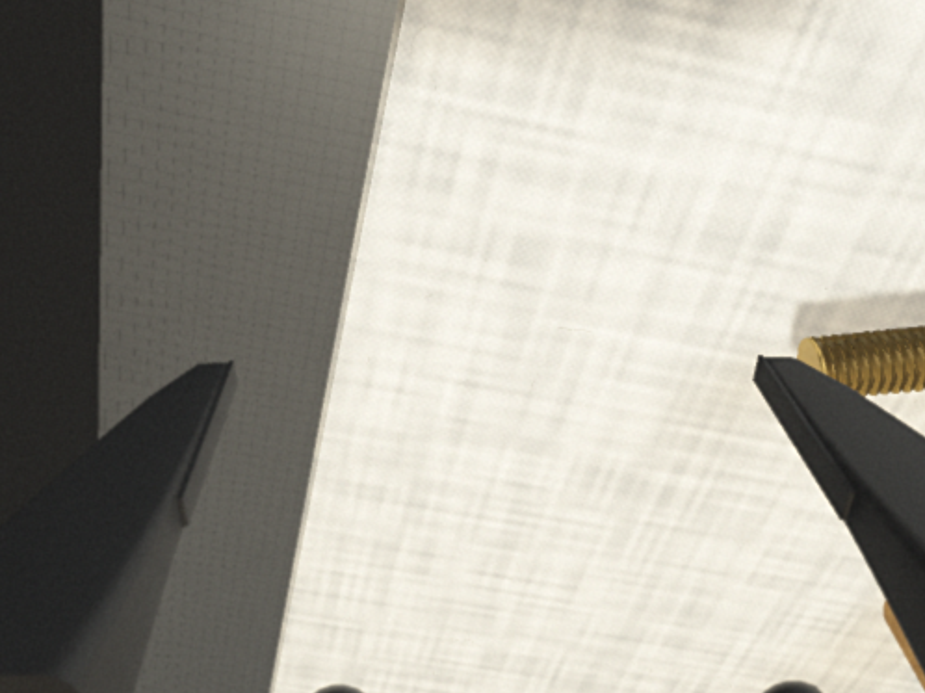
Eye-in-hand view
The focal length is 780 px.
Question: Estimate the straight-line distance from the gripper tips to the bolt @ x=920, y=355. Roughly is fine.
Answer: 0.17 m

